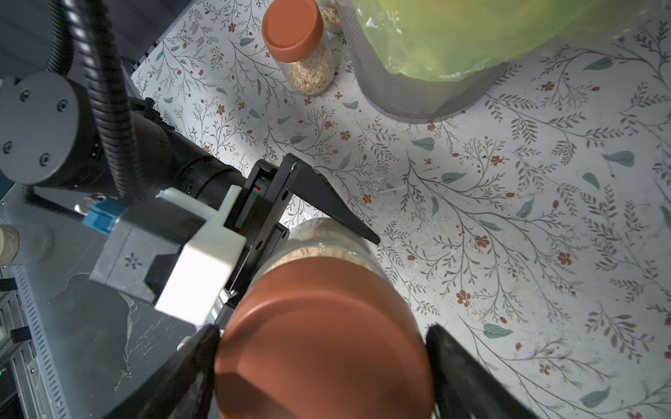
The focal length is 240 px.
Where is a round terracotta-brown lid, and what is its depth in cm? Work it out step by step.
Location: (322, 352)
Edges: (222, 337), (421, 337)
Size in pixels = 421 − 222 = 199 px
Real size ≈ 7.0 cm
Depth = focal length × real size ÷ size in pixels = 240 × 7.0 ÷ 199 = 8.4 cm
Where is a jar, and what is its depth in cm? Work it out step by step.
Location: (292, 25)
Edges: (271, 55), (327, 37)
Size in pixels = √((327 − 271)² + (55 − 37)²) = 59 px
Real size ≈ 8.2 cm
Depth = focal length × real size ÷ size in pixels = 240 × 8.2 ÷ 59 = 33.4 cm
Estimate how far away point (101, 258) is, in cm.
8.6
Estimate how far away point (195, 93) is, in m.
0.48
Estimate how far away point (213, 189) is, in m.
0.18
